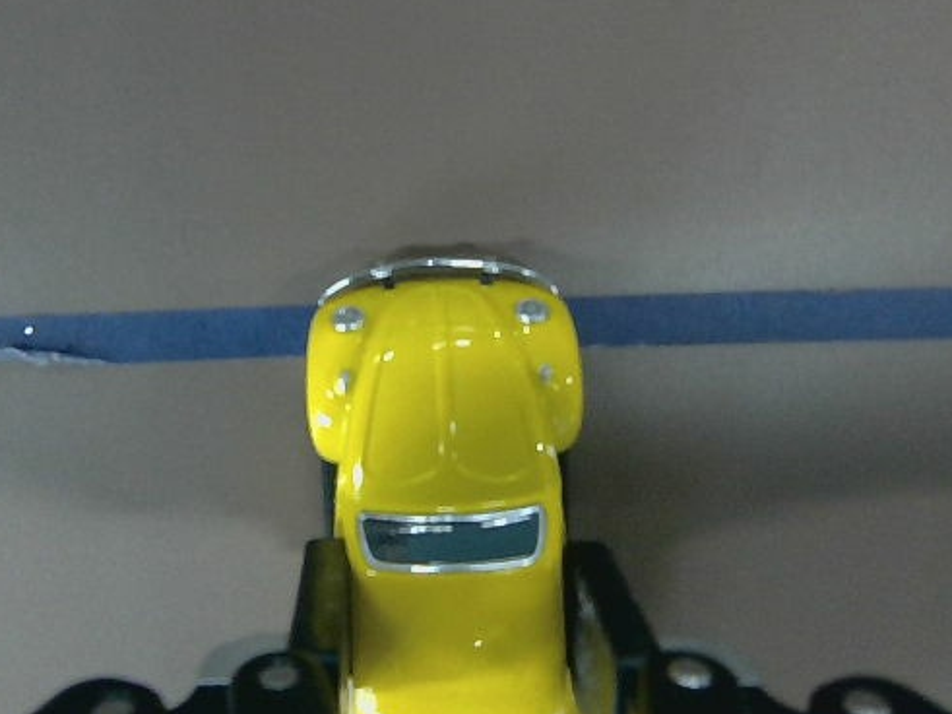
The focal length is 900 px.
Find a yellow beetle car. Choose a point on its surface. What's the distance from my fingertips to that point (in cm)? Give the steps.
Where the fingertips would meet: at (455, 595), depth ≈ 16.0 cm
Yellow beetle car: at (443, 357), depth ≈ 14.6 cm
Ahead = object depth − fingertip depth = 14.6 − 16.0 = -1.4 cm
Right of the fingertips ≈ -0.3 cm
Down from the fingertips ≈ -4.4 cm
Distance = √(ahead² + right² + down²) = √((-1.4)² + (-0.3)² + (-4.4)²) = 4.6 cm
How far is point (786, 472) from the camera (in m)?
0.18
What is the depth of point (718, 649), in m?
0.18
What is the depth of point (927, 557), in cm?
17.9
